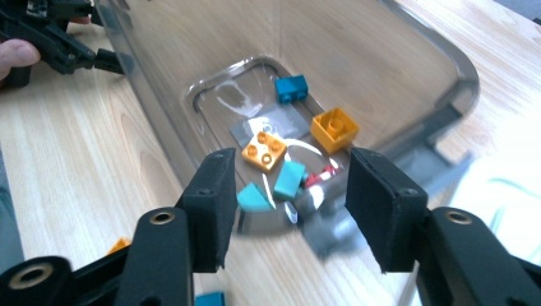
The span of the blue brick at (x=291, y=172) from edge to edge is 2 centimetres.
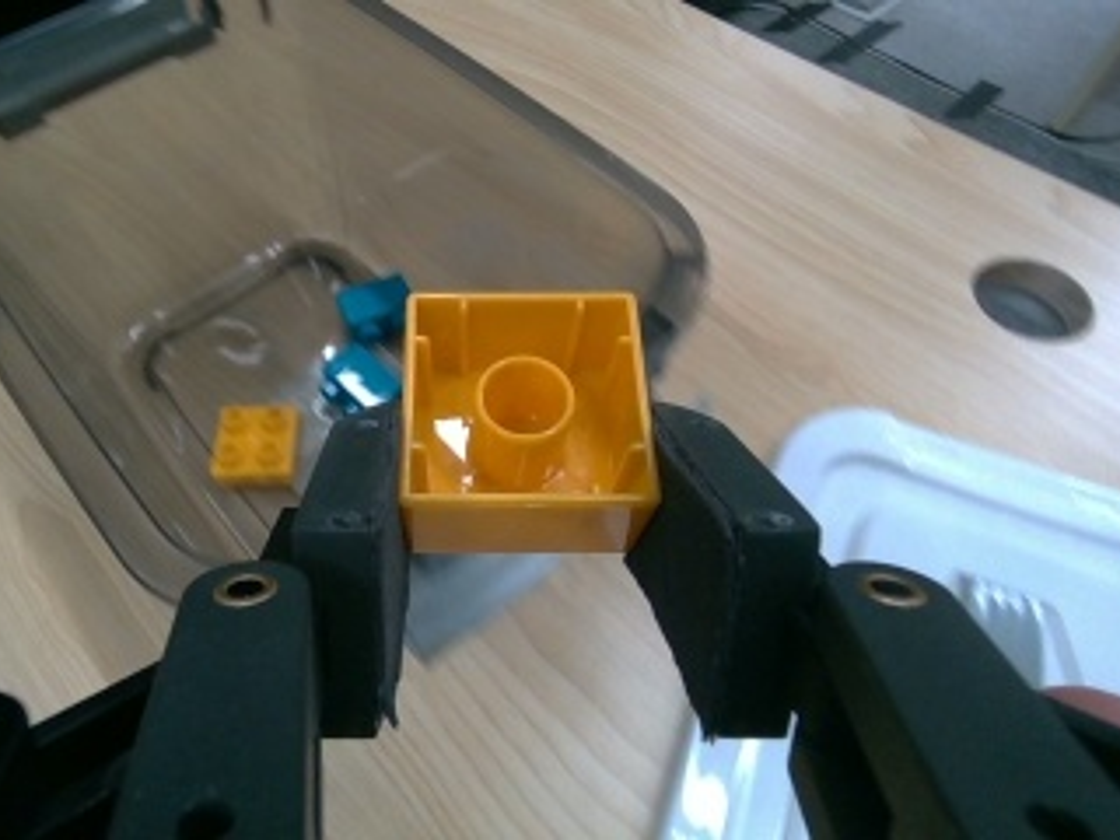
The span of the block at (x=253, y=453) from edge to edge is 3 centimetres.
